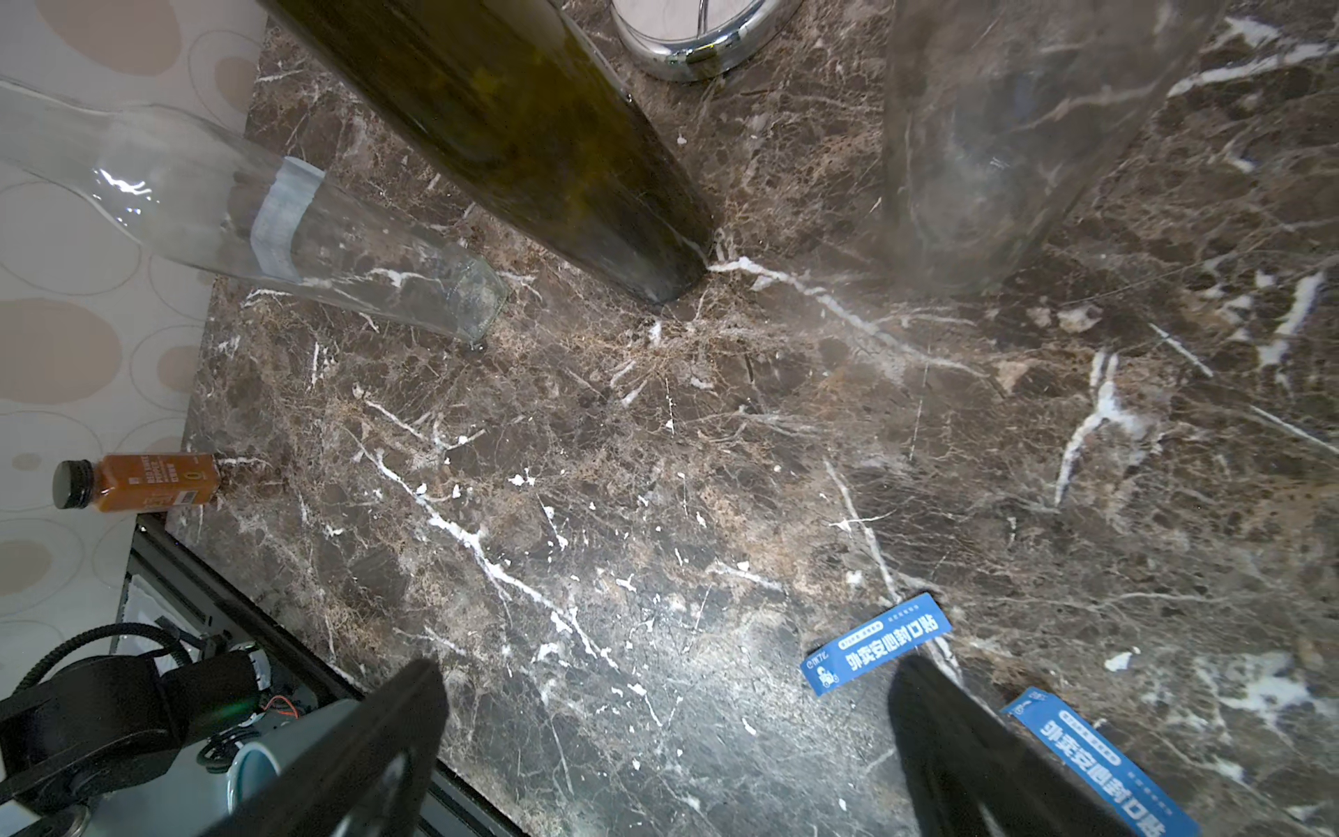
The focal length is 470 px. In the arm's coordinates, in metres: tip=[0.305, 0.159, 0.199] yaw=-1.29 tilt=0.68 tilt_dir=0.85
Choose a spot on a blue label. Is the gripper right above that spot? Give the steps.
Blue label: at (913, 623)
Going straight down, the gripper lands at: (803, 542)
Gap right in the image ≈ 0.055 m
Gap up in the image ≈ -0.034 m
Image right, in the arm's axes = (cos(yaw), sin(yaw)) = (cos(-1.29), sin(-1.29)) = (0.277, -0.961)
Image up, in the arm's axes = (-sin(yaw), cos(yaw)) = (0.961, 0.277)
Move = gap right × image right + gap up × image up = 0.055 × (0.277, -0.961) + (-0.034) × (0.961, 0.277) = (-0.017, -0.062) m
New position = tip + move = (0.305, 0.159) + (-0.017, -0.062) = (0.288, 0.097) m
Distance to move = √((-0.017)² + (-0.062)²) = 0.064 m
Lined up (within 0.02 m)? 0.064 ≥ 0.02, so no
